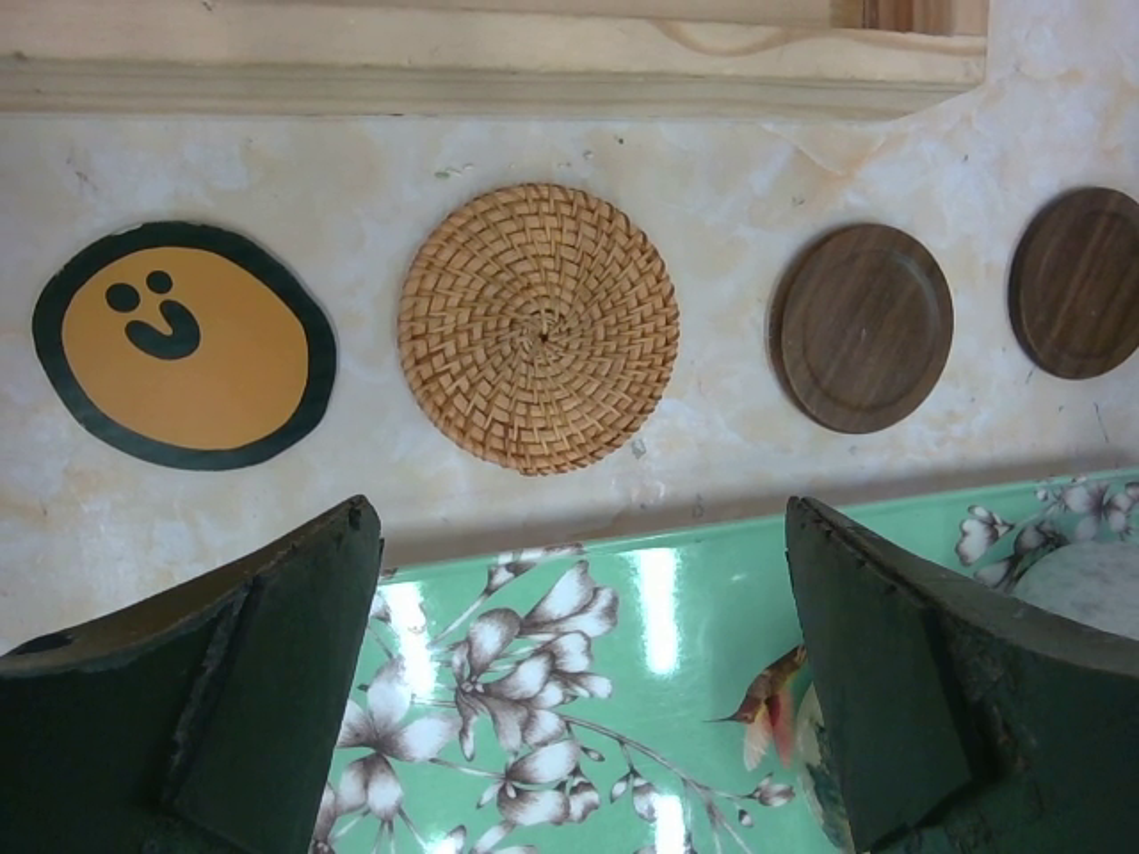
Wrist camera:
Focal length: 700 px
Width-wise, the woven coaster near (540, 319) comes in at 0.106 m.
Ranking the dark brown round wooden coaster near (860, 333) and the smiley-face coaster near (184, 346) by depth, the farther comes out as the dark brown round wooden coaster.
